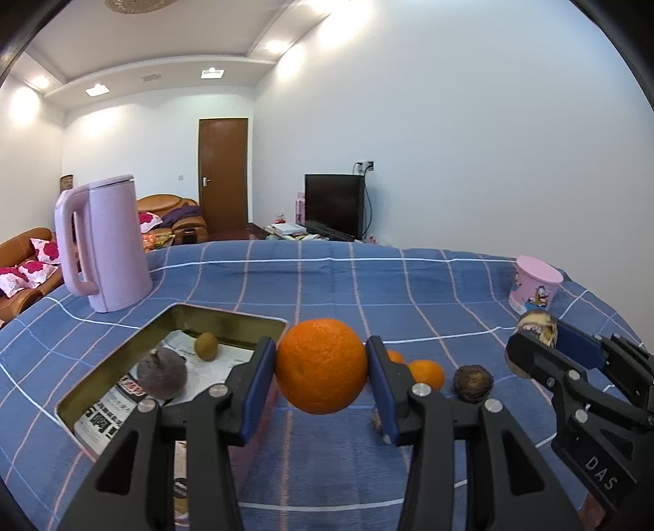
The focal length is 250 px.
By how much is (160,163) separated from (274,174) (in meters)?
2.015

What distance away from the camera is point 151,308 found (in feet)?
1.080

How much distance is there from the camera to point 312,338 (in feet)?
0.352

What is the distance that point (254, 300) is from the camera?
0.366m

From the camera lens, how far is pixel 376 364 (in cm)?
9.6

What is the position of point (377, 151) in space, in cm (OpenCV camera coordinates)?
(39.6, -87.8, 153.1)

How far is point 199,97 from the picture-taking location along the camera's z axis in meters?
3.051

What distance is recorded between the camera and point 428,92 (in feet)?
3.405

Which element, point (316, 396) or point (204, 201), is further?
point (204, 201)

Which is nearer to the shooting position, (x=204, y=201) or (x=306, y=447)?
(x=306, y=447)

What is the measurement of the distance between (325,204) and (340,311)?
1.698 meters

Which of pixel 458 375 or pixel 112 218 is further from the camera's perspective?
pixel 112 218

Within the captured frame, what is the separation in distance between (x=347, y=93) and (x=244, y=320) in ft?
6.851

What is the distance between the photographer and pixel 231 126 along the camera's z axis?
11.677ft

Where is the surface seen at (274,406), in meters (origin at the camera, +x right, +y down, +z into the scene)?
(-0.039, 0.108, 0.192)

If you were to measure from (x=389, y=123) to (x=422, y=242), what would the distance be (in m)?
0.817

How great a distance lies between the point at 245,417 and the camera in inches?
2.70

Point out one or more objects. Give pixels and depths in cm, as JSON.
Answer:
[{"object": "blue checked cloth", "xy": [327, 277], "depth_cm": 40.0}, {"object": "lilac kettle", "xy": [108, 245], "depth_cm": 28.2}]
